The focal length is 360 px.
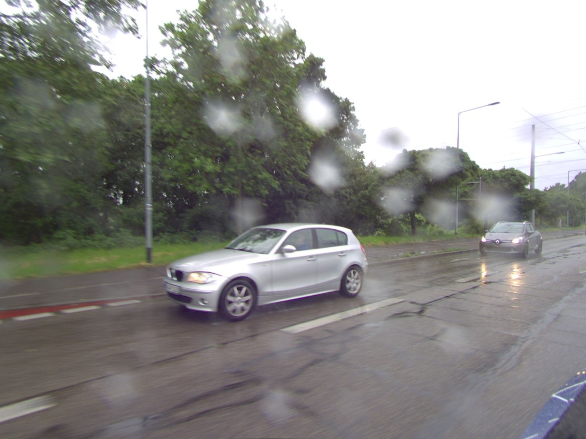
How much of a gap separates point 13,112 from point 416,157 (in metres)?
19.6

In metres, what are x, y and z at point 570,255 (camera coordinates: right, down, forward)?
(11.52, 1.43, 15.86)

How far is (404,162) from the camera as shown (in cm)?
2240

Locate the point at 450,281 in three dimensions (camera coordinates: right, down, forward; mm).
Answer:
(3713, 1424, 8860)

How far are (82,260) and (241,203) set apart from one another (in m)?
10.7

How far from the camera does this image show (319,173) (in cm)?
2389

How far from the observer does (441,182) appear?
22.9 meters

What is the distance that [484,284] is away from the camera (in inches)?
335

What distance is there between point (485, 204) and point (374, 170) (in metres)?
10.3

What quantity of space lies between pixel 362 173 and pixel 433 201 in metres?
7.14

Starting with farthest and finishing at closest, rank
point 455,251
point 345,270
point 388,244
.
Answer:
point 388,244, point 455,251, point 345,270

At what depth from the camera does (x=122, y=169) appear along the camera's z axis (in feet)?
59.0

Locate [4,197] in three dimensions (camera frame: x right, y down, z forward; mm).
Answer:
(-11436, -844, 13772)

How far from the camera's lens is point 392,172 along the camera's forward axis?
22.4 meters

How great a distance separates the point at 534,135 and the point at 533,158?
253 centimetres

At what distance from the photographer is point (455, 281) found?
29.3 feet

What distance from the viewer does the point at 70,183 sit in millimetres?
15038

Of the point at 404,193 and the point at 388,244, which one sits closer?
the point at 388,244

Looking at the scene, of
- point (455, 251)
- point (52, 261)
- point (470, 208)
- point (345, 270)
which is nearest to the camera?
point (345, 270)

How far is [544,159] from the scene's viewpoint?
135 ft

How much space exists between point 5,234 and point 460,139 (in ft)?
86.5

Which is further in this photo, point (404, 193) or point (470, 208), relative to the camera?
point (470, 208)

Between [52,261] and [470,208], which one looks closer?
[52,261]
